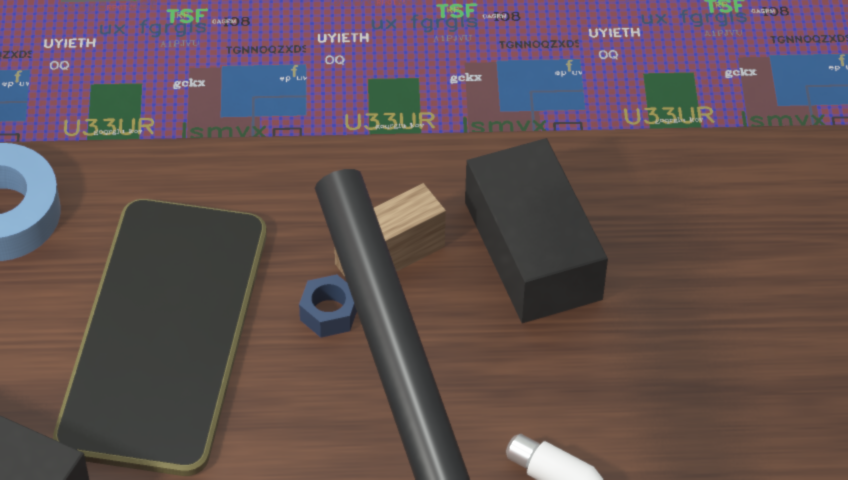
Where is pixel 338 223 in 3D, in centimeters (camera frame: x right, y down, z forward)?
(-3.7, -0.7, 100.0)

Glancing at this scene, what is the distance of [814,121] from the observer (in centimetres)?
233.5

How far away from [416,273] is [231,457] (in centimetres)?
13.9

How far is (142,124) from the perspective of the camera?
232.4cm

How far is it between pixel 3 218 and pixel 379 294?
0.838 feet

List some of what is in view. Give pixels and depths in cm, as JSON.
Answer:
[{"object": "plug", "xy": [548, 461], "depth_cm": 107.1}, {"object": "box", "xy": [535, 230], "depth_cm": 112.8}]

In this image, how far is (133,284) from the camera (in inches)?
44.88

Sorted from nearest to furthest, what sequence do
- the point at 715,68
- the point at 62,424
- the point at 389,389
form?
the point at 389,389 < the point at 62,424 < the point at 715,68

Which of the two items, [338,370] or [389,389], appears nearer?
[389,389]

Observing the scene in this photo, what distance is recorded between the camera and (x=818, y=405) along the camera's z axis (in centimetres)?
111.1

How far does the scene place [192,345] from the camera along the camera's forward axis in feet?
3.669

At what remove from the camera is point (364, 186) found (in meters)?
1.011

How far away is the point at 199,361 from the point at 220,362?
0.033 feet

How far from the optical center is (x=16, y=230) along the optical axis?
114.6 centimetres

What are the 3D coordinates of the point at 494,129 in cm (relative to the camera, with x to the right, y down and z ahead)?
(7.1, -11.1, 232.5)

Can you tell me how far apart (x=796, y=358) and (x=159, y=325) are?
1.018ft

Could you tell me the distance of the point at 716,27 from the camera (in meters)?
2.411

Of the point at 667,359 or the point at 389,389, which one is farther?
the point at 667,359
